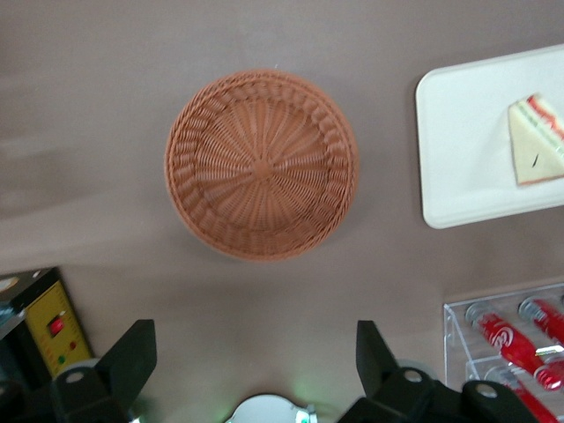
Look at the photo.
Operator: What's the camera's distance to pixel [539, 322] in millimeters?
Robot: Approximately 630 mm.
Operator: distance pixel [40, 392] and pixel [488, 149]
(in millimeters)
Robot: It's about 652 mm.
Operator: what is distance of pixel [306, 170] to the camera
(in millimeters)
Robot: 563 mm.
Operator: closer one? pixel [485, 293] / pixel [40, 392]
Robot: Pixel [40, 392] is closest.
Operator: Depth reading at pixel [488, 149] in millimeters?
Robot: 575 mm or so.
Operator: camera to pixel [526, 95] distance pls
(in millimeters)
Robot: Approximately 550 mm.
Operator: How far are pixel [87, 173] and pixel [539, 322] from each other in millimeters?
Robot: About 844 mm.
